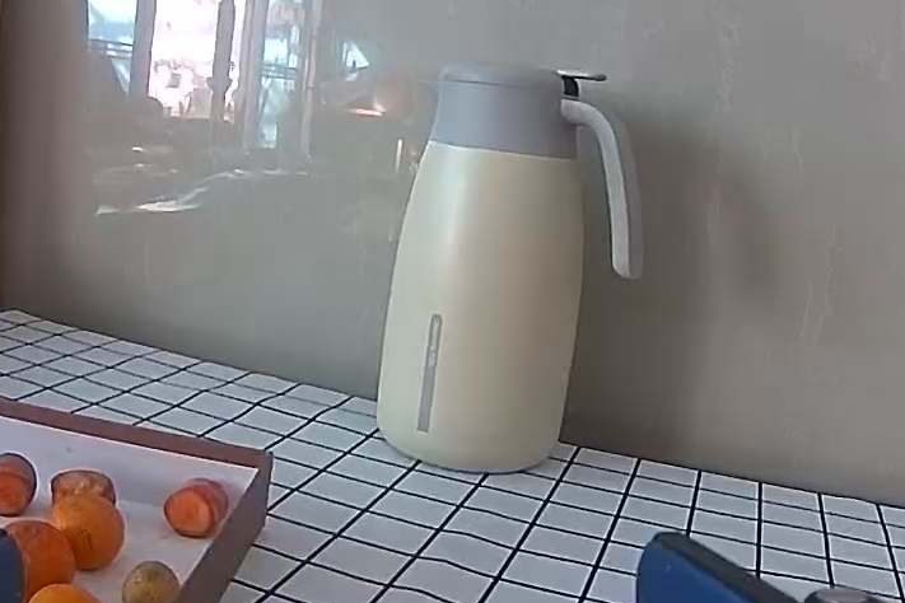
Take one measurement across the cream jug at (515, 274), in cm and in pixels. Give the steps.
Real size ≈ 26.9 cm
Opposite edges: (482, 469), (550, 71)
Size in the image = √((550 − 482)² + (469 − 71)²) = 404 px
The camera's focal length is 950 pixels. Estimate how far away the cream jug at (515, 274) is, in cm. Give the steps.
Depth = focal length × real size ÷ size in the image = 950 × 26.9 ÷ 404 = 63.3 cm
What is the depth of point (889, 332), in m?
0.63
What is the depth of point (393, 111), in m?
0.77
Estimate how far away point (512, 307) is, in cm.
61.4
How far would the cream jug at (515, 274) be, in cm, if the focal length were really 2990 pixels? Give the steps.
Depth = focal length × real size ÷ size in the image = 2990 × 26.9 ÷ 404 = 199.1 cm
